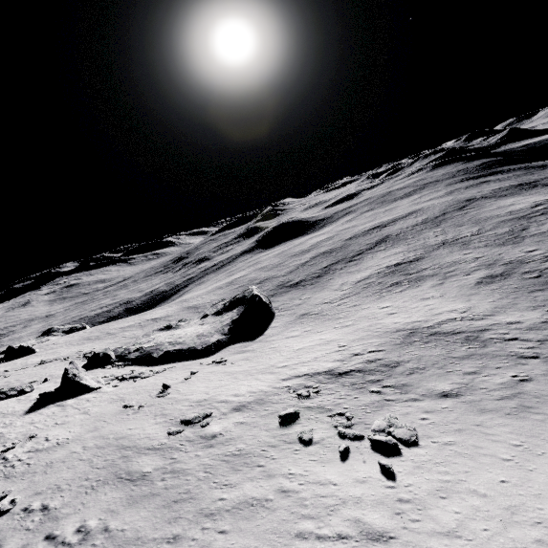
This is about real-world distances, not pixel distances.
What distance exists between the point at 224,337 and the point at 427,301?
26.1 metres

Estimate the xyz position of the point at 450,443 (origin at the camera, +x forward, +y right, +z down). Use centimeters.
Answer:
(1404, 802, 769)

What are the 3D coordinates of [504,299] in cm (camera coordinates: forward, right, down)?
(2887, 2167, 246)

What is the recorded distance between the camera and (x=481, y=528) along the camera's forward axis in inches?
386

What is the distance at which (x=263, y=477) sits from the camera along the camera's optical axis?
13581 millimetres

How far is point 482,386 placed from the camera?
17.9m

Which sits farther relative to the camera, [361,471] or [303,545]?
[361,471]

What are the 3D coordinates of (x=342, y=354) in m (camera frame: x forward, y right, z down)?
(26.56, 5.94, 6.96)

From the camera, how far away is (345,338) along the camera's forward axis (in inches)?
1192

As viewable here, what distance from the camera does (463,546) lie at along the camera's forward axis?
30.6 feet

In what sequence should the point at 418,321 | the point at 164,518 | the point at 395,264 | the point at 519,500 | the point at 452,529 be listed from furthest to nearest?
the point at 395,264 > the point at 418,321 > the point at 164,518 > the point at 519,500 > the point at 452,529

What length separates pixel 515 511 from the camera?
1025 centimetres

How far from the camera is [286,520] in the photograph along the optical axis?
1117cm

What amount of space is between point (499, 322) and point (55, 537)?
3034cm

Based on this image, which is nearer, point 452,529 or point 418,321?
point 452,529

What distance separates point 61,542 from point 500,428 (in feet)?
62.8

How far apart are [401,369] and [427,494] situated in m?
10.9

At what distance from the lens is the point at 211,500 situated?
12.8 metres

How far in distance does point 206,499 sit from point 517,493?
38.3 feet

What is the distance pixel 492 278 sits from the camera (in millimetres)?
34338

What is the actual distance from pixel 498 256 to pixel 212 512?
43317 millimetres

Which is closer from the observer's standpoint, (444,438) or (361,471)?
(361,471)

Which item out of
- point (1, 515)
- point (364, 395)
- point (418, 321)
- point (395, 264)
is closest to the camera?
point (1, 515)
